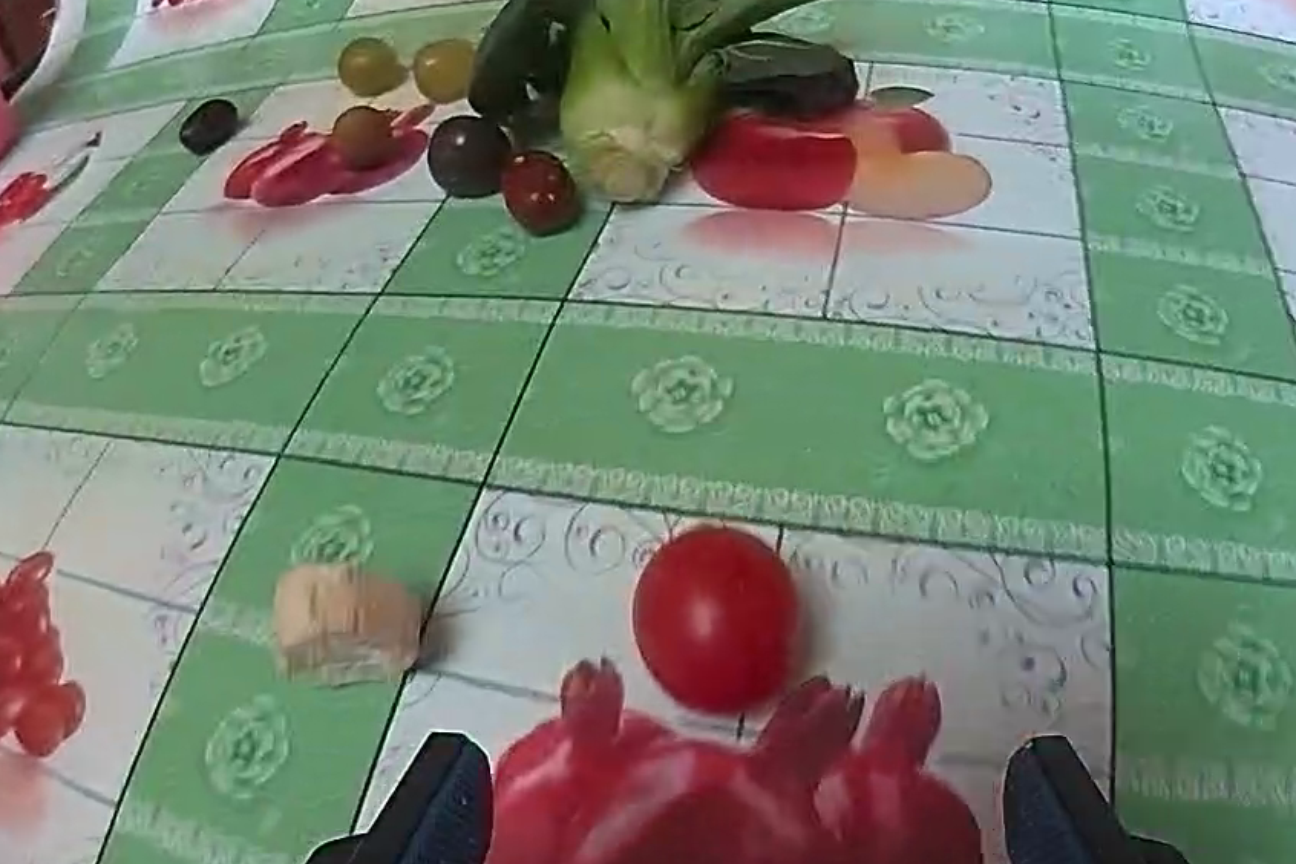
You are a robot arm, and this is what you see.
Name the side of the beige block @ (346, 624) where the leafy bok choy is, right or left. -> right
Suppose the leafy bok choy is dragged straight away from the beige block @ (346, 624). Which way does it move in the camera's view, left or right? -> right
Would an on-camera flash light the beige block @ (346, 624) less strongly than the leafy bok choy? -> no
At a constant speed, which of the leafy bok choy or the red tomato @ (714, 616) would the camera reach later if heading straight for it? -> the leafy bok choy
